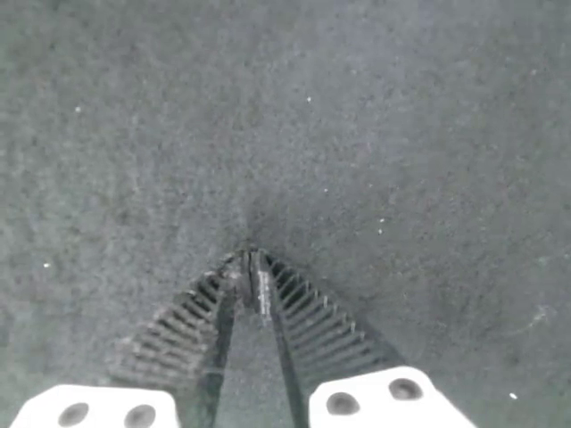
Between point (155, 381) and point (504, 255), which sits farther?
point (504, 255)

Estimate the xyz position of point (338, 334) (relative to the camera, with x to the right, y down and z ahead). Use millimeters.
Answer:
(13, 29, 93)

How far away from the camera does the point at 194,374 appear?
0.269 feet

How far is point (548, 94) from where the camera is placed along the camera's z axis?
11.4 cm

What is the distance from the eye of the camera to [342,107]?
11.1 cm

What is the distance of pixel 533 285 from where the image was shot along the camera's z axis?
0.129 m

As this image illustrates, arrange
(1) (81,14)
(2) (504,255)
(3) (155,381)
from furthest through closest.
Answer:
1. (2) (504,255)
2. (1) (81,14)
3. (3) (155,381)

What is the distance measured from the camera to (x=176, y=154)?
111 millimetres

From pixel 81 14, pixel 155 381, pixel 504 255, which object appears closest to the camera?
pixel 155 381

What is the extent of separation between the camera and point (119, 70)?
0.345 feet

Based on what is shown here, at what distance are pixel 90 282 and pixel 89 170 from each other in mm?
33

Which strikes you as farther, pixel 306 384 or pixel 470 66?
pixel 470 66

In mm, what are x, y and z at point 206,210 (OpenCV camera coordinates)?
(-21, 1, 116)

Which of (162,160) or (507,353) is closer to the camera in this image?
(162,160)

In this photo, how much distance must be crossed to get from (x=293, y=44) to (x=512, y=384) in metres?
0.131

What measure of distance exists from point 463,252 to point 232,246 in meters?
0.071

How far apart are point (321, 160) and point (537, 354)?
0.326 ft

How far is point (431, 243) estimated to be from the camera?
12.4 cm

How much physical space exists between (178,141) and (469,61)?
82mm

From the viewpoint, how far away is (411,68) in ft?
0.361

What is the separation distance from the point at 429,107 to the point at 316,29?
0.038 m

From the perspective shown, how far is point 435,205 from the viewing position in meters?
0.121

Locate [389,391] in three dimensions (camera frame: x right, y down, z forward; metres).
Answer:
(0.021, 0.035, 0.077)
